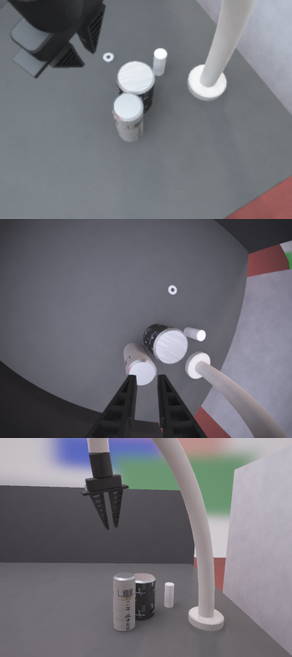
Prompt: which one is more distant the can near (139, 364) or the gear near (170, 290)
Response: gear

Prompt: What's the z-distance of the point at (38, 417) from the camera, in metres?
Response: 0.307

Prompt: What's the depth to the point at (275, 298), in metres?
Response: 0.390

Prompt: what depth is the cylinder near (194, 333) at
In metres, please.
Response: 0.303

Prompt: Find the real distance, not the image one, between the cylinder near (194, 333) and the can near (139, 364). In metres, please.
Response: 0.173

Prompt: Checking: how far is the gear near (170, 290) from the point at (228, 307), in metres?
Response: 0.247

